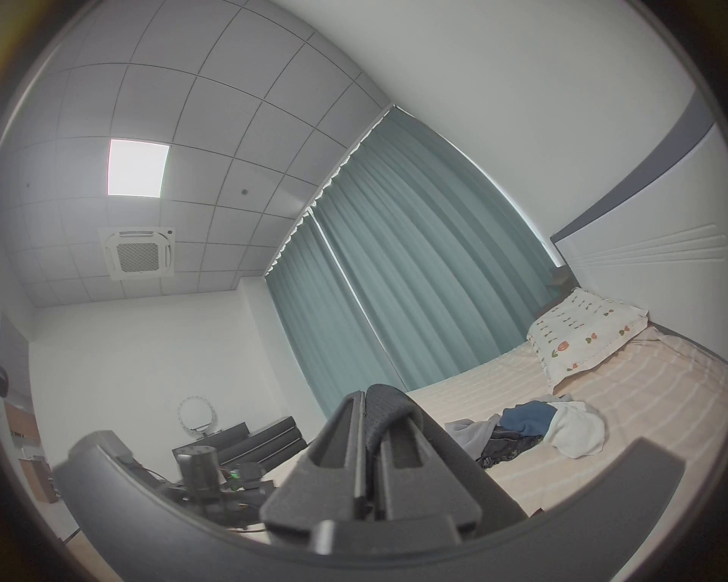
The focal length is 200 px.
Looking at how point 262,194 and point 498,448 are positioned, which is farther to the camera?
point 262,194

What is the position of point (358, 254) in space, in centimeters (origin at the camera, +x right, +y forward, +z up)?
(-5.1, 209.0, 39.9)

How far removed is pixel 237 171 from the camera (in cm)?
155.7

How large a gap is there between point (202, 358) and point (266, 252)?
189.1cm

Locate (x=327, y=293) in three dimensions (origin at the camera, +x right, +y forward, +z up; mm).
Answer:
(-451, 2422, -32)

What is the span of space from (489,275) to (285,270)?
8.953 feet

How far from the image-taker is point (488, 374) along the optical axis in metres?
0.959

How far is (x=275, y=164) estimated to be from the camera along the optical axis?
1733mm

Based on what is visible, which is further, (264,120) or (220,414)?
(220,414)

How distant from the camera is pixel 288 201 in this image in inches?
89.10

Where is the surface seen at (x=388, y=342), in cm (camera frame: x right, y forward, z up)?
(25.6, 195.7, -52.3)

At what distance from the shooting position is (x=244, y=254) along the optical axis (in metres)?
2.634

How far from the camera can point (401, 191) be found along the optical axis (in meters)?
1.738

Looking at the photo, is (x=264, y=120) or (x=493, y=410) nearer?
(x=493, y=410)

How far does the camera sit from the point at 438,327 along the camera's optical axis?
5.410 feet

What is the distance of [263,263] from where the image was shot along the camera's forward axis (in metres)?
3.060

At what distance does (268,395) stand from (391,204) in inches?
121.84

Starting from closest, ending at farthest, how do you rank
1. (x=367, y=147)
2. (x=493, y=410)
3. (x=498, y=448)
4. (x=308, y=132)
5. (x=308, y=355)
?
1. (x=498, y=448)
2. (x=493, y=410)
3. (x=308, y=132)
4. (x=367, y=147)
5. (x=308, y=355)

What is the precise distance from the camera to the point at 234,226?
83.40 inches

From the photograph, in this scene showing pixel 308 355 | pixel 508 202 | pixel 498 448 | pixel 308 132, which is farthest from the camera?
pixel 308 355

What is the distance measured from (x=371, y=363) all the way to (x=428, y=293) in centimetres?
100.3

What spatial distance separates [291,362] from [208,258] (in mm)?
1974

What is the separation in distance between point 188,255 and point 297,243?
4.997 feet
